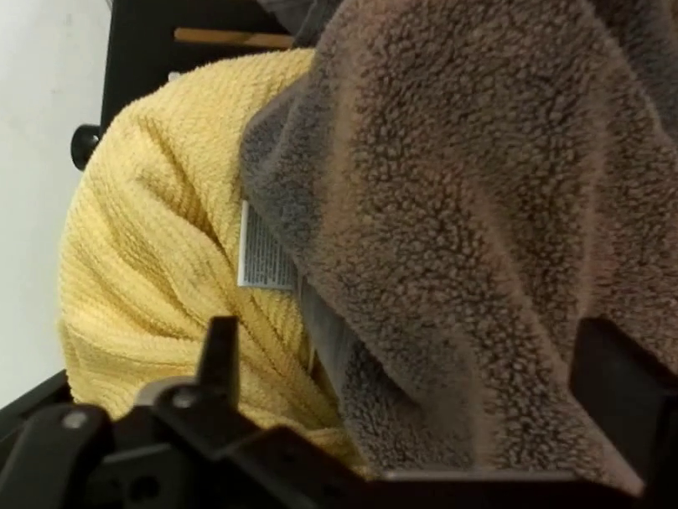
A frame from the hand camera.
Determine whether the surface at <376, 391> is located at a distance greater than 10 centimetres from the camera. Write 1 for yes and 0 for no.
1

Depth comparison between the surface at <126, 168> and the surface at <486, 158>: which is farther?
surface at <126, 168>

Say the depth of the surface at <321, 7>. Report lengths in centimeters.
32.3

